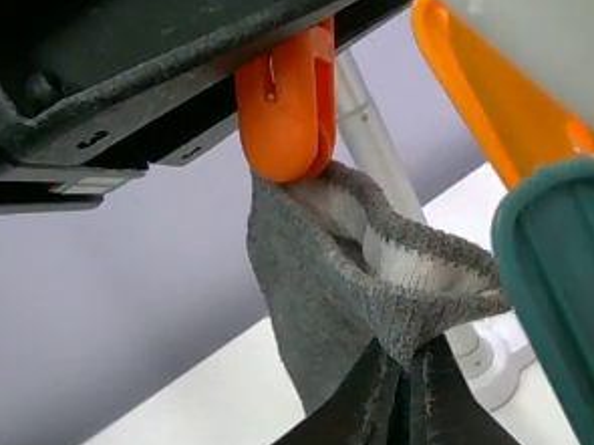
Input: Is the spot at (x=484, y=236) further away from the camera than the spot at (x=363, y=421)? Answer yes or no.
Output: Yes
Input: Which object, the spot at (x=313, y=248) or the spot at (x=39, y=268), has more distance to the camera?
Output: The spot at (x=39, y=268)
Input: Estimate the camera's range to the spot at (x=367, y=238).
Output: 0.144 m
Input: The spot at (x=208, y=69) — depth?
Output: 0.134 m
Input: Give me the depth of the spot at (x=71, y=27).
Output: 0.138 m
Input: Estimate how far the spot at (x=484, y=236) lies from the spot at (x=313, y=248) in the physical scene.
Output: 0.519 m
